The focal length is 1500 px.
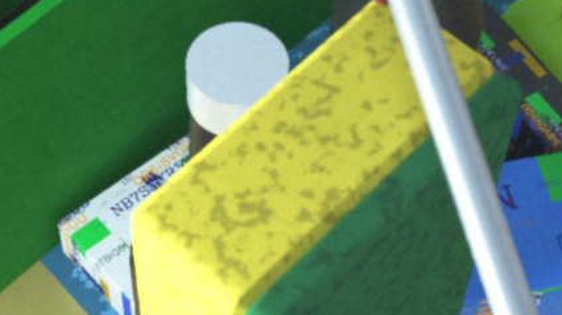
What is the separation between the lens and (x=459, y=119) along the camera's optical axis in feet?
0.816

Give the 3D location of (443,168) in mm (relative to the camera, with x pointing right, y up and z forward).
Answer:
(27, -2, 251)

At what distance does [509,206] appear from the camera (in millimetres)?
681

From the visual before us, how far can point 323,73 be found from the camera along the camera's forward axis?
0.265 metres

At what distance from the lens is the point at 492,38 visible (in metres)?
0.733

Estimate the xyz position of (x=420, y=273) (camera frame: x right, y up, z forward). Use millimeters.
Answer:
(27, -22, 289)

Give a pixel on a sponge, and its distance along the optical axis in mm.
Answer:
[308,268], 244 mm

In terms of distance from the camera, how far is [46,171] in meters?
0.694

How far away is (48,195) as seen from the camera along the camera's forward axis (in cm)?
70.9

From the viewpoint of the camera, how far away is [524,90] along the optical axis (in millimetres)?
717

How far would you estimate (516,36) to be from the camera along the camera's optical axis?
28.92 inches
